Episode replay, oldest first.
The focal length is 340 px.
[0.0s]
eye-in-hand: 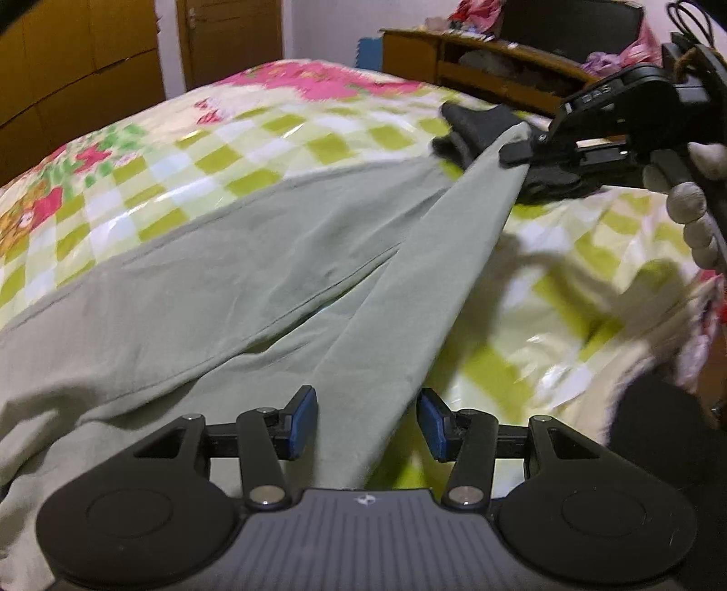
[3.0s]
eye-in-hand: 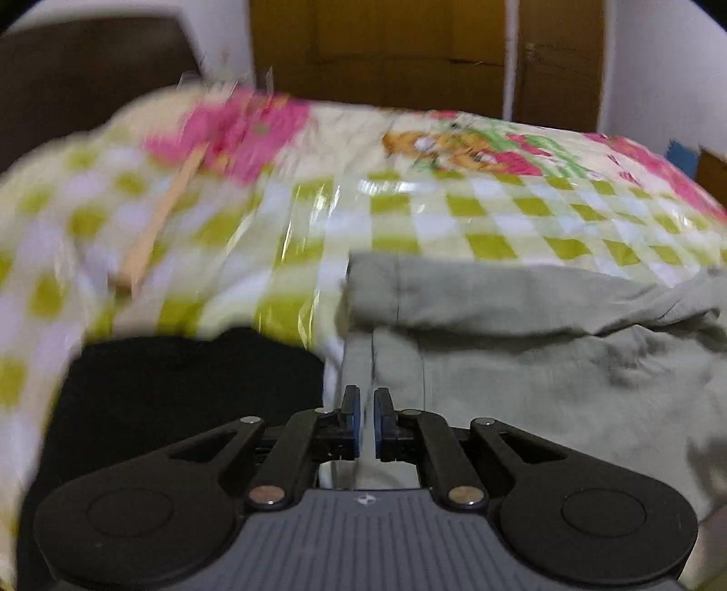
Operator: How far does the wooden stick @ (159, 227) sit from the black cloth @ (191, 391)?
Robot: I'd say 29.9 cm.
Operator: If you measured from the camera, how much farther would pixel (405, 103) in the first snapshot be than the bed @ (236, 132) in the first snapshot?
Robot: About 17.2 cm further away.
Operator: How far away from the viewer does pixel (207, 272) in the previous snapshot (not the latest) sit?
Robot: Pixel (207, 272) in the previous snapshot (not the latest) sits about 25.4 cm away.
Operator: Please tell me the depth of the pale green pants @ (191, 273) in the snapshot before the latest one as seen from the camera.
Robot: Somewhere near 25.2 cm.
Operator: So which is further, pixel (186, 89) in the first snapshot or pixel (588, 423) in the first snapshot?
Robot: Pixel (186, 89) in the first snapshot is the more distant one.
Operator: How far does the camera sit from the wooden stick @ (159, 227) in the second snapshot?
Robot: 39.1 cm or so.
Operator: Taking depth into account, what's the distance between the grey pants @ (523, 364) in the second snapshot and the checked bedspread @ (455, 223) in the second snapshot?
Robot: It's about 23.2 cm.
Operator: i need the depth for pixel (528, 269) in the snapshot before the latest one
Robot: 25.3 cm from the camera.
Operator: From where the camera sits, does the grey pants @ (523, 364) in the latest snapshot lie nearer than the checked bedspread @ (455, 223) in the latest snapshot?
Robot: Yes.
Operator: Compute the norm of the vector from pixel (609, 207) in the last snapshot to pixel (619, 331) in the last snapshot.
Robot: Around 36.7 cm, point to point.
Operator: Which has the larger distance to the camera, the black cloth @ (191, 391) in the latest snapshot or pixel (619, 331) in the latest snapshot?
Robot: I think pixel (619, 331) in the latest snapshot.
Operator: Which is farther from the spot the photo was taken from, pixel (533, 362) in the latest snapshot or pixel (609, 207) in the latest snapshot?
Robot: Pixel (609, 207) in the latest snapshot is further away.
